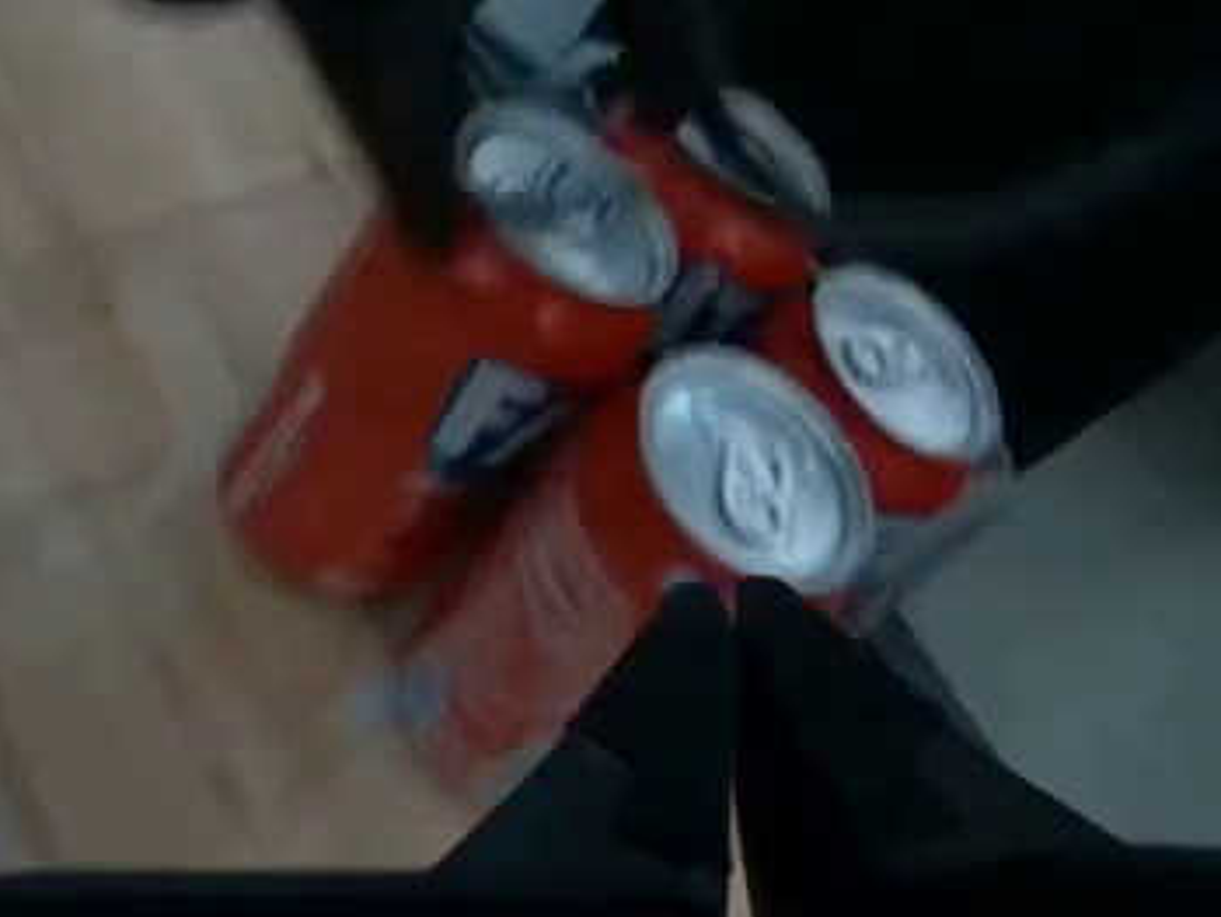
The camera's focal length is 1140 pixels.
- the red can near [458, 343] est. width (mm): 56
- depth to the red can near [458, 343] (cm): 23.5
